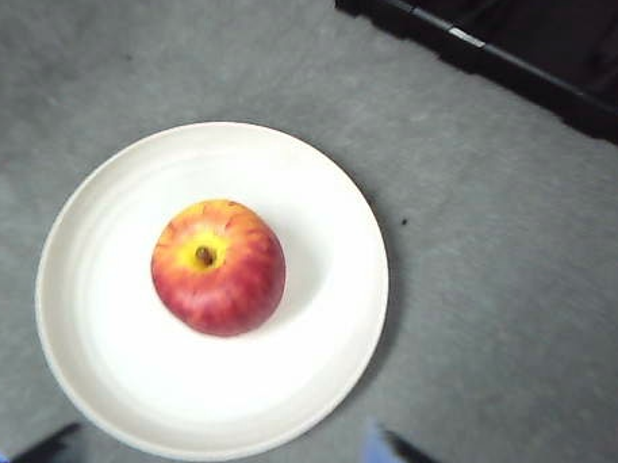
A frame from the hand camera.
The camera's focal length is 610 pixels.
Operator: To move the plate at (181, 393) toward the middle of the image, do I slide it right or left?
Robot: right
Operator: If this photo were printed on thin paper, held up to a light and viewed from the back, on which side would the plate at (181, 393) be: right or left?
Robot: right
